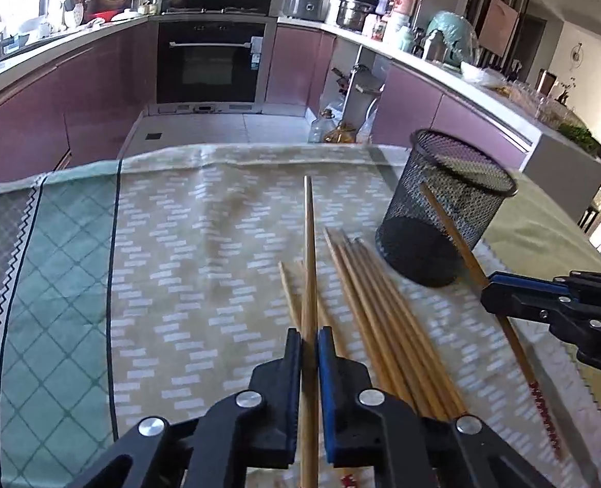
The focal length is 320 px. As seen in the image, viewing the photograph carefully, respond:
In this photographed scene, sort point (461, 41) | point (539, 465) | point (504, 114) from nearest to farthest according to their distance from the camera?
point (539, 465) → point (504, 114) → point (461, 41)

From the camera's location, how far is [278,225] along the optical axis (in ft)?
0.840

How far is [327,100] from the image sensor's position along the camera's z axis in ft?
6.521

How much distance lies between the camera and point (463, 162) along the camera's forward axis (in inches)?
9.02

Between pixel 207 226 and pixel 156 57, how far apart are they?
2195 mm

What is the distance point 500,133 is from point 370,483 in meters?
0.888

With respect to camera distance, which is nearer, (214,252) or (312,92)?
(214,252)

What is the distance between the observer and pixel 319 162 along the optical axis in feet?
1.066

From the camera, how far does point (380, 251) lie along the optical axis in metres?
0.255

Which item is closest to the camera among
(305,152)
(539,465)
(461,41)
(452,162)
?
(539,465)

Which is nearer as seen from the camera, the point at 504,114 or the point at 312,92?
the point at 504,114

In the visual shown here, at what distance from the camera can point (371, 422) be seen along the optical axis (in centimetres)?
7.3

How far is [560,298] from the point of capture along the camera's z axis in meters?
0.122

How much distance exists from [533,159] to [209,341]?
2.693ft

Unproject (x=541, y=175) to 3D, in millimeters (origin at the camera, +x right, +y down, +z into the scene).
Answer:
(651, -193, 660)

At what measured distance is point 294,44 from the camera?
196.0 centimetres

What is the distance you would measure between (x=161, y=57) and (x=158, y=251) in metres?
2.228

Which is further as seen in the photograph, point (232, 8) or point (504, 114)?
point (232, 8)

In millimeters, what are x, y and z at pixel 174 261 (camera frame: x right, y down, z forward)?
(-87, 11, 208)

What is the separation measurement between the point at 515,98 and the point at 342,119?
1.057 m

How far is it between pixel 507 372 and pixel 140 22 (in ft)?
7.350

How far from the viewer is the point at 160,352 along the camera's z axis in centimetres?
15.9

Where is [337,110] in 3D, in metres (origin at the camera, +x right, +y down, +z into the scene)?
(0.226, -0.835, 1.850)
